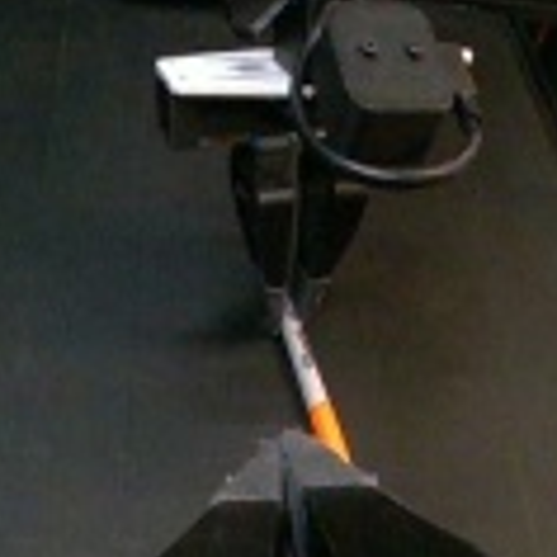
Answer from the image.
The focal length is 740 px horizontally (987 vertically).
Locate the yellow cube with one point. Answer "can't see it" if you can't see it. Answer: can't see it
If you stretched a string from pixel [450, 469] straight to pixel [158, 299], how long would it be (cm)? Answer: I get 19.0 cm.
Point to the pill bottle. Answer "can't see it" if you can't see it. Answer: can't see it
